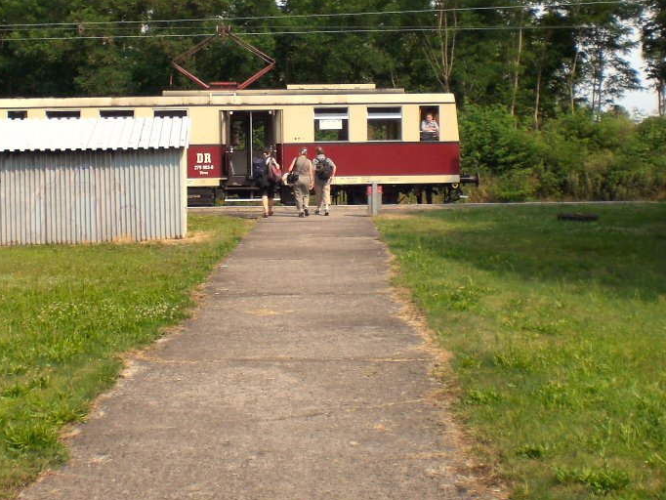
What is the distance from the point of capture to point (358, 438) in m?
6.70

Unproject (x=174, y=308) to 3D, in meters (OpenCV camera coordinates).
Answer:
(-1.70, 0.62, 11.42)

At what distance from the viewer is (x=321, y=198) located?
82.8ft

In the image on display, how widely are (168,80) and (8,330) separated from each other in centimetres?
3593

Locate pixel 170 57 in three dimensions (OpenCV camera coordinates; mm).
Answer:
(-6781, -8050, 44239)

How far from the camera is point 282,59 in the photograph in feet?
151

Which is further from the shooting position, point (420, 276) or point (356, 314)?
point (420, 276)

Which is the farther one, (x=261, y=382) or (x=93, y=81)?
(x=93, y=81)

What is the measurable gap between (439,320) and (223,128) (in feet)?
62.4

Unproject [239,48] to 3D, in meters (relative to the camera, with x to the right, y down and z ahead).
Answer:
(-3.76, -8.14, 42.93)

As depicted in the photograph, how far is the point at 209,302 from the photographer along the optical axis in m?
12.2

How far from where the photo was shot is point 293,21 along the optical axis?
151 feet

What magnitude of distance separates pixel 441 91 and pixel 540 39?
20.5ft

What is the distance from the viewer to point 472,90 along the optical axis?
164 ft

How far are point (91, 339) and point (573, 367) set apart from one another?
4172mm

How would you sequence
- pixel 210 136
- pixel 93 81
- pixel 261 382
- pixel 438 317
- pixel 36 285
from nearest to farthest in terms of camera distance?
pixel 261 382, pixel 438 317, pixel 36 285, pixel 210 136, pixel 93 81

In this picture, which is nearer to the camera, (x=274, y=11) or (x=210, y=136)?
(x=210, y=136)

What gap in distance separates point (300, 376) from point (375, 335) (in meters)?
1.89

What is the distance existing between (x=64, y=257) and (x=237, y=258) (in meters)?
2.85

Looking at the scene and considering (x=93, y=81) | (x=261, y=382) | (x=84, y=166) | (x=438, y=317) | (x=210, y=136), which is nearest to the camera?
(x=261, y=382)

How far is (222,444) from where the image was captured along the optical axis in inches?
257

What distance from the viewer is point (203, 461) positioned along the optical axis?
244 inches

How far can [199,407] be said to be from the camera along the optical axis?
24.3ft
